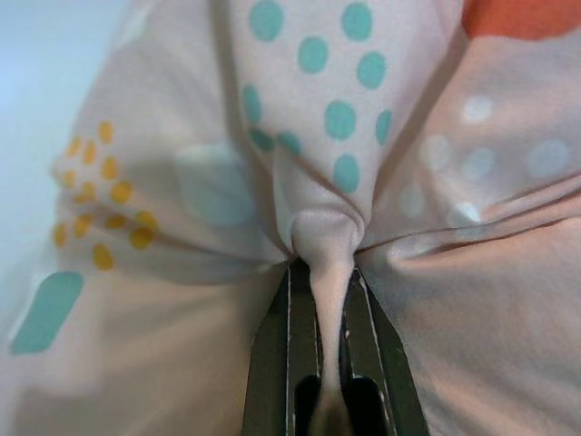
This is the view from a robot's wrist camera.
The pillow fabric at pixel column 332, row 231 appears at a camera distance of 0.08 metres.
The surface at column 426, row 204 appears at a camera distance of 0.08 metres.
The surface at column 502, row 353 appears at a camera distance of 0.08 metres.
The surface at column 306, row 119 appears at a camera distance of 0.07 metres.
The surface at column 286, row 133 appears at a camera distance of 0.07 metres.
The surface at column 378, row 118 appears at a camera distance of 0.07 metres.
